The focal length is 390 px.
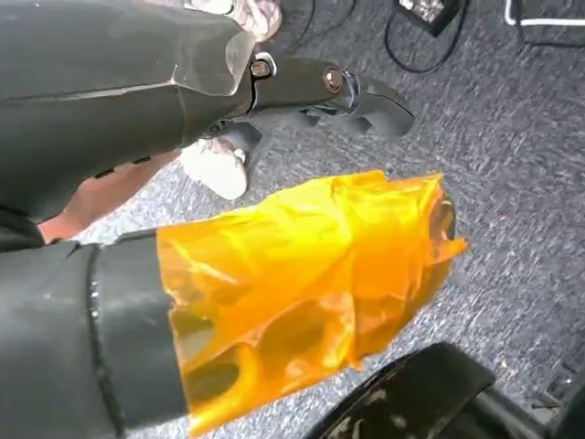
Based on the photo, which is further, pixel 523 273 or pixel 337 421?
pixel 523 273

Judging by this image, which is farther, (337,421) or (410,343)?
(410,343)

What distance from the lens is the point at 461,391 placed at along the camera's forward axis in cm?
9.8

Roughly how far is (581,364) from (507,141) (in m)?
0.330

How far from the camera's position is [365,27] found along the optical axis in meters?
0.790

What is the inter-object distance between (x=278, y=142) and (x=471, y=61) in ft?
1.425

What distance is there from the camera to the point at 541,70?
56.9 cm

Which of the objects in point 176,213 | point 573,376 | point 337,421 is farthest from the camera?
point 176,213

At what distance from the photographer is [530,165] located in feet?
1.847

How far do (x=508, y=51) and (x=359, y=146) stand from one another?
11.60 inches

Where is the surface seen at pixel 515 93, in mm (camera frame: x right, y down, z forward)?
(346, -196, 590)

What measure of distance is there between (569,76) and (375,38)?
1.191 feet

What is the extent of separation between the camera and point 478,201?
1.990ft

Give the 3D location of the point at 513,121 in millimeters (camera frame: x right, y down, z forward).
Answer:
(341, -152, 586)

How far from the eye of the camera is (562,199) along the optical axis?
530 millimetres

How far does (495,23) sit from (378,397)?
28.09 inches

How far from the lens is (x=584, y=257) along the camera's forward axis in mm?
505

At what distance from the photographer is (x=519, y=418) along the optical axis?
101mm

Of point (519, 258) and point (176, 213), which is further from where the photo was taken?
point (176, 213)

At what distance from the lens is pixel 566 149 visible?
535 millimetres

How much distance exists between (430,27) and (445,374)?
28.48 inches

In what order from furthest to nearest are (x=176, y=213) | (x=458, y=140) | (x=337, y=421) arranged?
(x=176, y=213)
(x=458, y=140)
(x=337, y=421)

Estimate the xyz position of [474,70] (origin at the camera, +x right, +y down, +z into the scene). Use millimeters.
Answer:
(303, -247, 634)
